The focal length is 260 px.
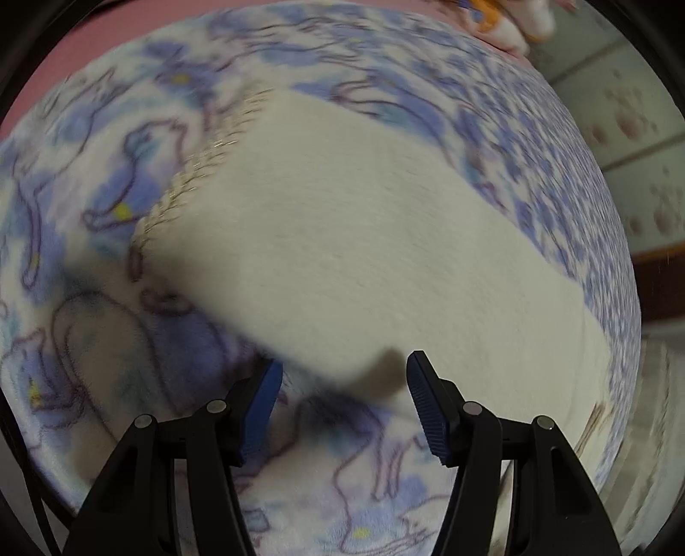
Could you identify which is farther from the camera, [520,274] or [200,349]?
[520,274]

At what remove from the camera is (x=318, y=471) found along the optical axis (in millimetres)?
120

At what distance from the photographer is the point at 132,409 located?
0.10m

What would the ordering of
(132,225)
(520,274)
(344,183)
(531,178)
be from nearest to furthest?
(132,225) < (344,183) < (520,274) < (531,178)

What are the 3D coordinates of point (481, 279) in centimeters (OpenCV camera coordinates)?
(10.6, -0.8, 17.8)

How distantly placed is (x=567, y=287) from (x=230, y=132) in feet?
1.28

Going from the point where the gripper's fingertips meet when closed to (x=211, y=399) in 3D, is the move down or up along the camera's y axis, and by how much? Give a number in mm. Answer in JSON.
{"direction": "down", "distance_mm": 20}

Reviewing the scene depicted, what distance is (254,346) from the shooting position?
0.410 feet

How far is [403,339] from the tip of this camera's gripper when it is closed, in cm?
4.2

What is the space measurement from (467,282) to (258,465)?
177 millimetres

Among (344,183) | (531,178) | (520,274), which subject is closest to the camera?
(344,183)

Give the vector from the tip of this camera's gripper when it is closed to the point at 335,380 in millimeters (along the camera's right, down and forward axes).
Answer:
(-3, 13, 3)

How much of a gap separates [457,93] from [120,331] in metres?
0.39

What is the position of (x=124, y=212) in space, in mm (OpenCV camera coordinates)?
(-122, -44, 107)

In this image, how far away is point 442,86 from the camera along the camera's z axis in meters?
0.22

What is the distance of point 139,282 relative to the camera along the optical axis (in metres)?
0.11

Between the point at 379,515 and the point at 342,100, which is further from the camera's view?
the point at 342,100

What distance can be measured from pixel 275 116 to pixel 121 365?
0.18 metres

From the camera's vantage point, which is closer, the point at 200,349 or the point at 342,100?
the point at 200,349

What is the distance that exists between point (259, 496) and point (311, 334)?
99 mm

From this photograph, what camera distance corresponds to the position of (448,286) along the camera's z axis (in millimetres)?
168

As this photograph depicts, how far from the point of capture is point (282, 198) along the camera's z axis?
0.14 metres

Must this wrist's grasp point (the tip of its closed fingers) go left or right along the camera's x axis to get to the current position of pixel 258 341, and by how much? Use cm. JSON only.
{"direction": "left", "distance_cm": 4.1}

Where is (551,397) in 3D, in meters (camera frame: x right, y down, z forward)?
(0.215, 0.110, 0.188)

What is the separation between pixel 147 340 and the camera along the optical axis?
0.11 metres

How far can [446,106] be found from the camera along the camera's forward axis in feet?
0.70

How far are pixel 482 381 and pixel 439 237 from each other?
0.358ft
